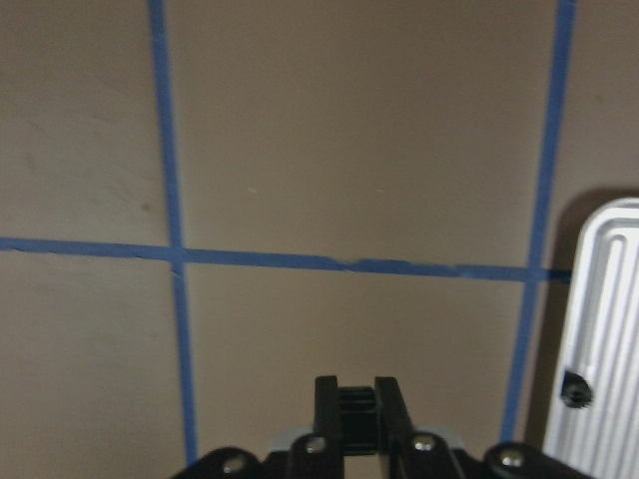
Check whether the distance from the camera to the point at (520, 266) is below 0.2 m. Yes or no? no
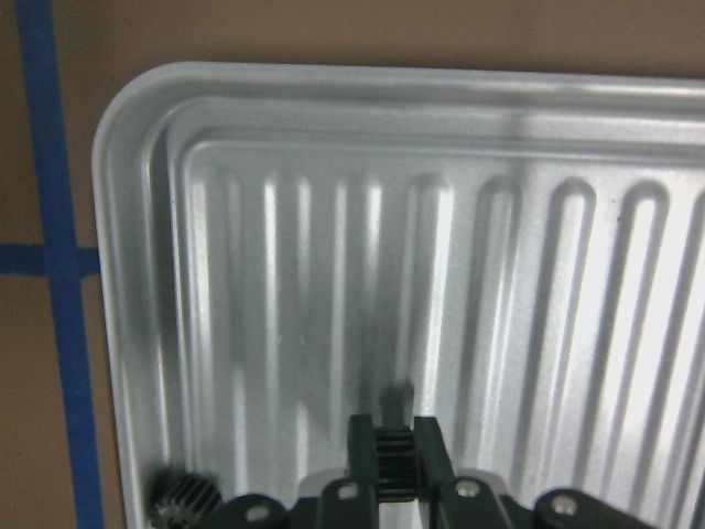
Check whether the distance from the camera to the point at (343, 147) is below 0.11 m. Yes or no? no
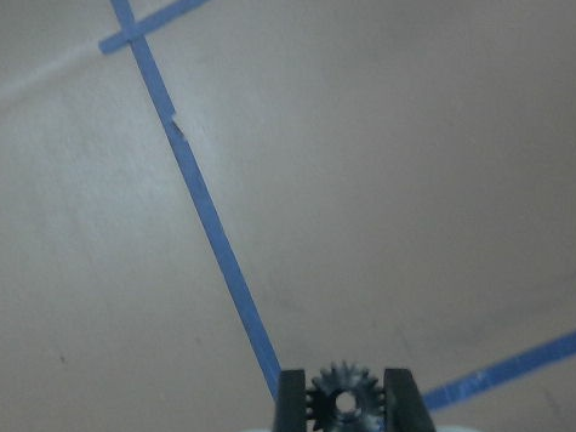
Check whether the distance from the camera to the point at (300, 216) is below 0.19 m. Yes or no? no
